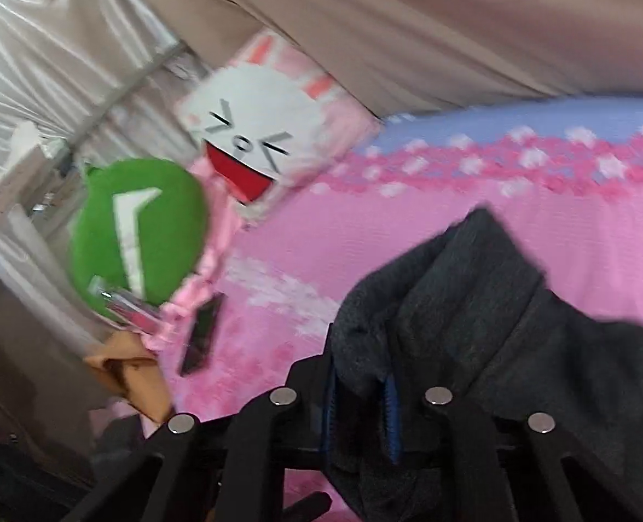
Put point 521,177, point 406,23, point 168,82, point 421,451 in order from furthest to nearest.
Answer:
1. point 168,82
2. point 406,23
3. point 521,177
4. point 421,451

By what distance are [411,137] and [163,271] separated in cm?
53.5

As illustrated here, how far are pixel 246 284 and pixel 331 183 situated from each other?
0.244m

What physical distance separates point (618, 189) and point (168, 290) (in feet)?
2.375

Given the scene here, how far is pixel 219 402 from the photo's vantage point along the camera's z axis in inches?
15.26

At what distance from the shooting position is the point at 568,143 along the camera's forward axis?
307 mm

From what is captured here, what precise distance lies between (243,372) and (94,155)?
60.6 cm

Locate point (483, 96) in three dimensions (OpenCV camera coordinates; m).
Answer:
(0.255, -0.266, 0.451)

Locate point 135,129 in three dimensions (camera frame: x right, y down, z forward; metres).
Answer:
(-0.450, -0.299, 0.668)

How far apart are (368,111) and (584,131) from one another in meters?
0.470

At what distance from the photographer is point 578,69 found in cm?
28.3

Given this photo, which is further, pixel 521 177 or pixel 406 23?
pixel 406 23

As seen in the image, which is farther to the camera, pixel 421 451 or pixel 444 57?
pixel 444 57

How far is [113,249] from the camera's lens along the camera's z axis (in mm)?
583

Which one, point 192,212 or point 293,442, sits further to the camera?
point 192,212

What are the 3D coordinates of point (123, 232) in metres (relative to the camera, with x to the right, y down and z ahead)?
(-0.396, -0.052, 0.588)

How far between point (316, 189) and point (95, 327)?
59.4cm

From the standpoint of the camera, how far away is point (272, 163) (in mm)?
661

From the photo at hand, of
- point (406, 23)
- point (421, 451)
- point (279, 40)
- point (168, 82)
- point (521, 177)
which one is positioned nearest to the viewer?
point (421, 451)

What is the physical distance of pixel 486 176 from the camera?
36.6 centimetres

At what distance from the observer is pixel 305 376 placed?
0.090m

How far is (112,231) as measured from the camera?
0.582m

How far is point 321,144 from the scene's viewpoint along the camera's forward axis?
2.172ft
